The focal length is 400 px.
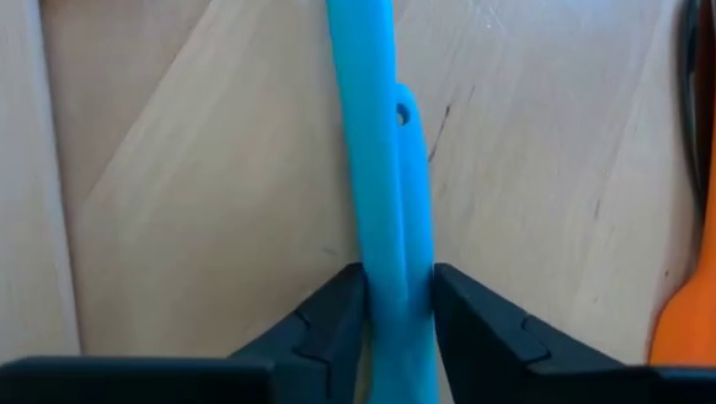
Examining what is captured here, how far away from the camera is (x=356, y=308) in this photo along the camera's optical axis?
83 millimetres

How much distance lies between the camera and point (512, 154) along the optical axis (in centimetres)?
10.9

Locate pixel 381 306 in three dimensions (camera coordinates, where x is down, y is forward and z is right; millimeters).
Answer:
(24, 91, 5)

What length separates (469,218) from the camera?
10.1 cm

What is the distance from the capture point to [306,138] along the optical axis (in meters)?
0.094

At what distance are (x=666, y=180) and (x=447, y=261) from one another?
83 mm

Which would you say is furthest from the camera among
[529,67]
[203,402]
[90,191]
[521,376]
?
[529,67]

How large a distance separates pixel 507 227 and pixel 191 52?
88 mm

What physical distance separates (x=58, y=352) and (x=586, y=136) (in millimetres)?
140

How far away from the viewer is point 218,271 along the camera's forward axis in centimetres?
8.6

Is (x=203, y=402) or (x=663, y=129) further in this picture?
(x=663, y=129)

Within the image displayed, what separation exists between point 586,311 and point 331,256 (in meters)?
0.076

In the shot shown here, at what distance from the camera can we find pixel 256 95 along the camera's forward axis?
0.092 meters

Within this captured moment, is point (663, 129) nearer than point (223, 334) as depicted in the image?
No

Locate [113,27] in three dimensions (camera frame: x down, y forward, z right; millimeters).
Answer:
(-37, 84, -52)

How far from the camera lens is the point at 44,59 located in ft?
0.259

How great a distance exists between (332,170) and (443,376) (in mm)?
59

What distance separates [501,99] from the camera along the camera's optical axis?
0.110 m

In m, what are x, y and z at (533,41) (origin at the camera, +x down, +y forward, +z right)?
(-0.046, 0.115, 0.050)

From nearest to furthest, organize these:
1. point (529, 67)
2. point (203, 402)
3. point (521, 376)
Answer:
1. point (203, 402)
2. point (521, 376)
3. point (529, 67)

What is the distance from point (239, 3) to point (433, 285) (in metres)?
0.082

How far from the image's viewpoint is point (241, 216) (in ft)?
0.290

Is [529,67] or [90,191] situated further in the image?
[529,67]
